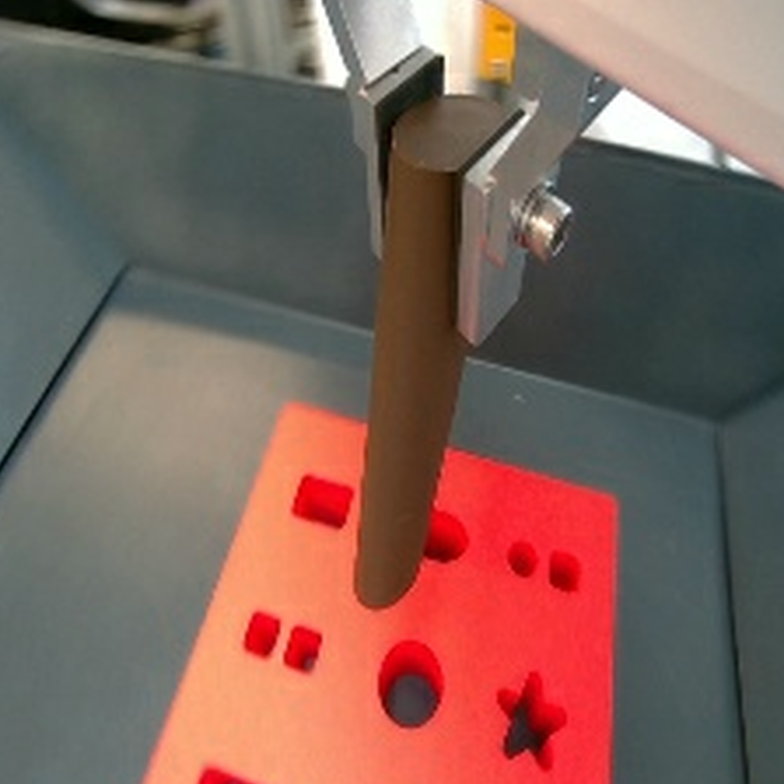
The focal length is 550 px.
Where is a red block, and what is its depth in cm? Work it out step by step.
Position in the image: (498, 656)
Edges: (209, 617), (611, 626)
Size in the image = √((611 − 209)² + (626 − 617)²) = 402 px
Real size ≈ 23.1 cm
Depth = focal length × real size / size in the image = 550 × 23.1 / 402 = 31.6 cm
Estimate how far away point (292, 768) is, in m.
0.277
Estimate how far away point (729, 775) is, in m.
0.323
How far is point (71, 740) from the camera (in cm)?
32.6
